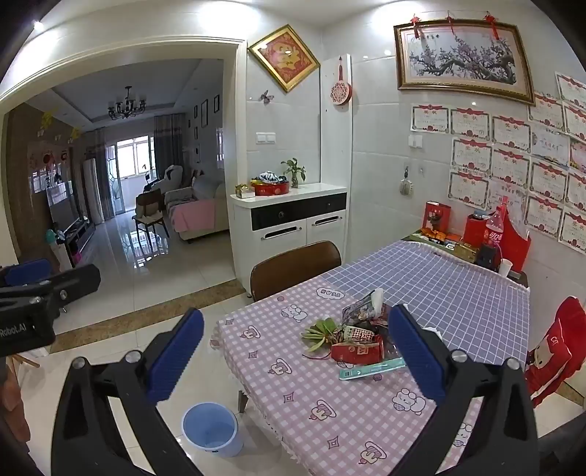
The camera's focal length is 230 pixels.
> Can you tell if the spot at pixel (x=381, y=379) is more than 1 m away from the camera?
nope
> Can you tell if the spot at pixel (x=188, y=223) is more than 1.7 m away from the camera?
yep
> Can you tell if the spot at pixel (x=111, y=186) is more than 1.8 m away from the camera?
yep
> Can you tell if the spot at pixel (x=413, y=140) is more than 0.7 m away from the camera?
yep
